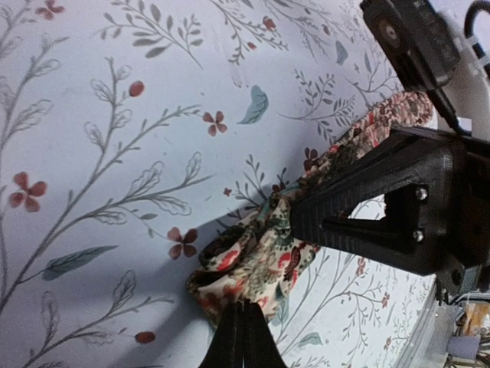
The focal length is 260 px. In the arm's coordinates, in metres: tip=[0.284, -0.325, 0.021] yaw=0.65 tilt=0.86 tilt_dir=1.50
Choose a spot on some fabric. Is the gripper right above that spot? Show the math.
Fabric: at (256, 261)
Spot straight below the gripper: (220, 302)
Error right in the image ≈ 0.008 m
Error up in the image ≈ 0.020 m
Image right, in the arm's axes = (cos(yaw), sin(yaw)) = (cos(0.65), sin(0.65)) = (0.796, 0.605)
Image up, in the arm's axes = (-sin(yaw), cos(yaw)) = (-0.605, 0.796)
Move = error right × image right + error up × image up = 0.008 × (0.796, 0.605) + 0.020 × (-0.605, 0.796) = (-0.006, 0.021) m
New position = tip + move = (0.284, -0.325) + (-0.006, 0.021) = (0.278, -0.304) m
Length of the move = √((-0.006)² + 0.021²) = 0.022 m
Lined up (within 0.02 m)? 0.022 ≥ 0.02, so no
